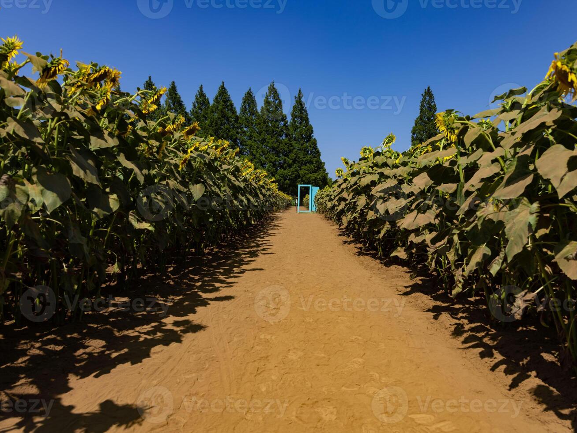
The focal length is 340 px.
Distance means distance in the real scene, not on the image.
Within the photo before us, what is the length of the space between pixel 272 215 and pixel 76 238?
67.3ft

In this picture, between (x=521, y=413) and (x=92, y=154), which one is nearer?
(x=521, y=413)

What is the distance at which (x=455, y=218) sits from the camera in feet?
12.9

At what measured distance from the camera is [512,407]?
2.15m

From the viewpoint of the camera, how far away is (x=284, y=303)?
167 inches

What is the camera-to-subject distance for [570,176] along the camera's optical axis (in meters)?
1.55

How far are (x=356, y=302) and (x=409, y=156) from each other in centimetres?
326

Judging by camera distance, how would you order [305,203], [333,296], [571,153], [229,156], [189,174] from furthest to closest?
[305,203] > [229,156] > [189,174] > [333,296] > [571,153]

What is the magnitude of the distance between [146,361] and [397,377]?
76.6 inches

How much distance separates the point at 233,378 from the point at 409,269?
4285mm

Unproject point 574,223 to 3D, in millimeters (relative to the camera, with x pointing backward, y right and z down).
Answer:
(-2153, 1860, 44)

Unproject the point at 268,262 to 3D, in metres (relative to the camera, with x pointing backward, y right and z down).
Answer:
(-6.93, -0.39, 0.92)

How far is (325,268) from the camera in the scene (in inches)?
246

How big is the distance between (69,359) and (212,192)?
3.68m

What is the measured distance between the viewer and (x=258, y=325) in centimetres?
354

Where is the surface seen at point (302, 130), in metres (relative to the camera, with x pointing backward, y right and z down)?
(-53.76, 2.28, -13.46)

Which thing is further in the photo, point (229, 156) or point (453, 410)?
point (229, 156)

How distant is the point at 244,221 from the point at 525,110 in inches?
371

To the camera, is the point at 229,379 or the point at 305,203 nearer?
the point at 229,379

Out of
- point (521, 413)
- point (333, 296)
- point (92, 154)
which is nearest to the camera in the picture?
point (521, 413)

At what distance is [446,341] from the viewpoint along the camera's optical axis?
10.3 feet

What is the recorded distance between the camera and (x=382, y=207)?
5.20 metres

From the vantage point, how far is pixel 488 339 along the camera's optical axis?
302 centimetres
